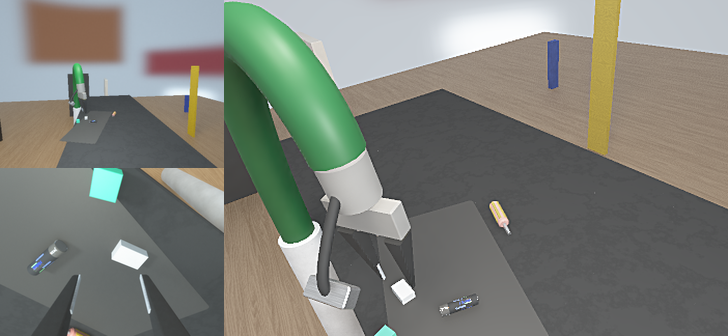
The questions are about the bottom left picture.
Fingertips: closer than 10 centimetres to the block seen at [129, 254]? yes
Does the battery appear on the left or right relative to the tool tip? left
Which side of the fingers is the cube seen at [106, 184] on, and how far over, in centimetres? left 0.3 centimetres
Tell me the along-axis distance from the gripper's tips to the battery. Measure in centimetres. 5.6 centimetres
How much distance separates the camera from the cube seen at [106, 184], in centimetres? 12.7 centimetres
